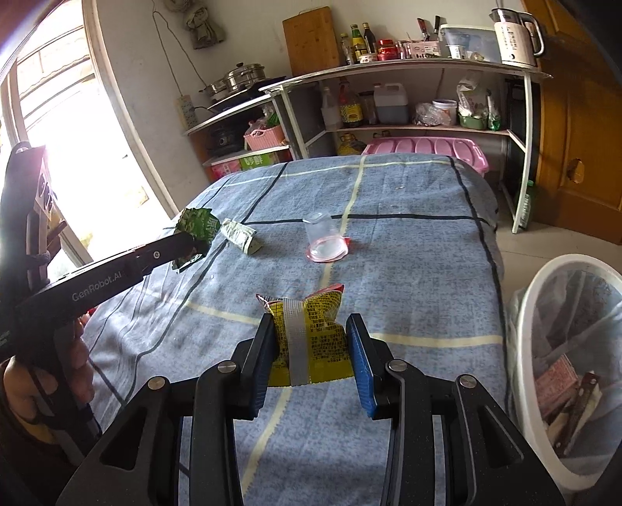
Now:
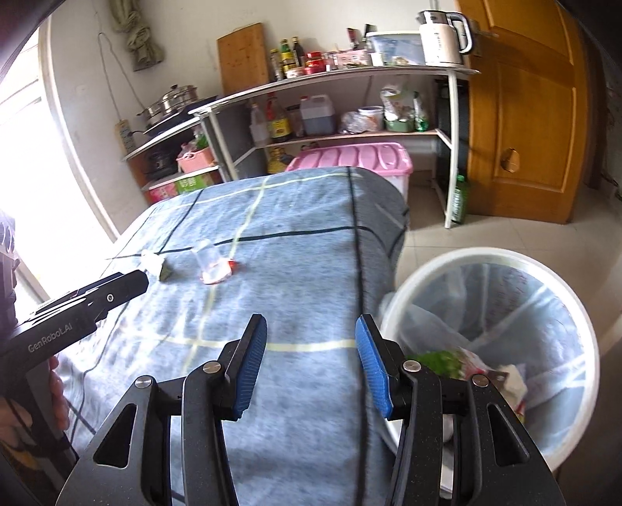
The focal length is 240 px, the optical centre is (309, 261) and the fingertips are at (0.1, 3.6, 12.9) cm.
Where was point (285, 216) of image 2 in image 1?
[398, 197]
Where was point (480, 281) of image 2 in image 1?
[575, 288]
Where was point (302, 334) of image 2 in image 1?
[445, 328]
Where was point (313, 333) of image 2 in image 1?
[457, 327]
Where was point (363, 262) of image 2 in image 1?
[491, 255]
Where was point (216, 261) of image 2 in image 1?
[324, 238]
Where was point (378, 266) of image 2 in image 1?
[500, 261]
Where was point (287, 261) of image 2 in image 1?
[415, 245]
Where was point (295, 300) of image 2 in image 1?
[434, 289]
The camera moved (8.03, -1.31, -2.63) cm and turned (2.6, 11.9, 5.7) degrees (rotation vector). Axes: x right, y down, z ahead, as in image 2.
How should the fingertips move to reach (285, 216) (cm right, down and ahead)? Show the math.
Same point in image 1: (398, 197)
Lens distortion: too large to triangulate
Depth: about 34.0 cm
Right of the camera: about -3.5 cm
Down from the camera: about -6.6 cm
Offset = (right, down, depth) - fingertips = (-3.5, -6.6, 34.0) - (0.1, 3.6, 12.9) = (-3.6, -10.2, 21.1) cm
Would the fingertips close on that exact spot? no
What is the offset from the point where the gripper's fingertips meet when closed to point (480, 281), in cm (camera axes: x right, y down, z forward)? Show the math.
Same point in image 1: (575, 288)
Lens distortion: too large to triangulate
Depth: about 22.6 cm
Right of the camera: about 19.9 cm
Down from the camera: about 2.3 cm
Offset = (right, down, depth) - fingertips = (19.9, 2.3, 22.6) - (0.1, 3.6, 12.9) = (19.8, -1.3, 9.7) cm
Would the fingertips close on that exact spot? no
